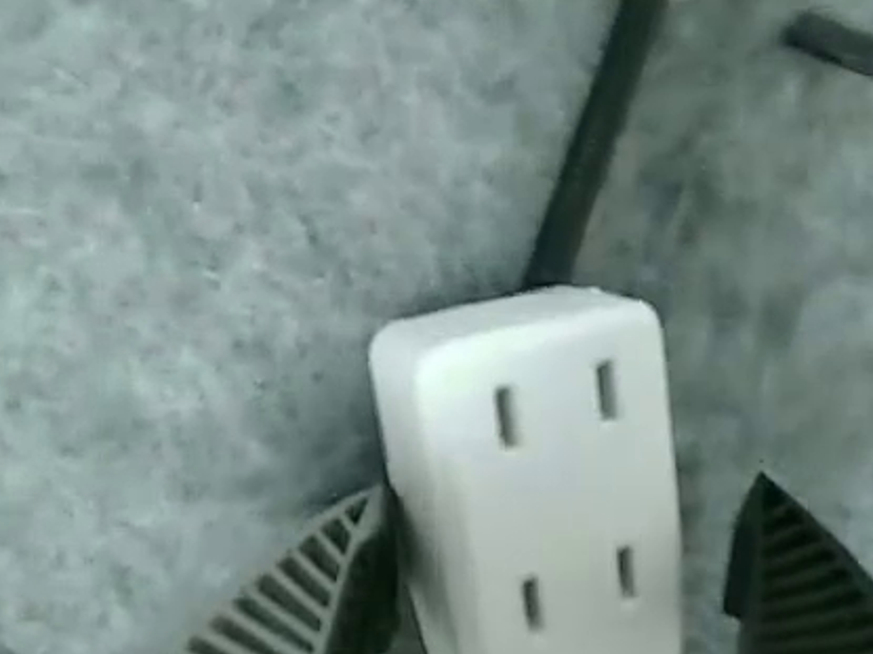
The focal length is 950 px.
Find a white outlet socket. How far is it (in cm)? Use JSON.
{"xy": [537, 512], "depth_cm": 12.0}
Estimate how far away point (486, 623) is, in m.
0.120
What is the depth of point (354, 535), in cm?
11.4
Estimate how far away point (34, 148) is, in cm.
12.8
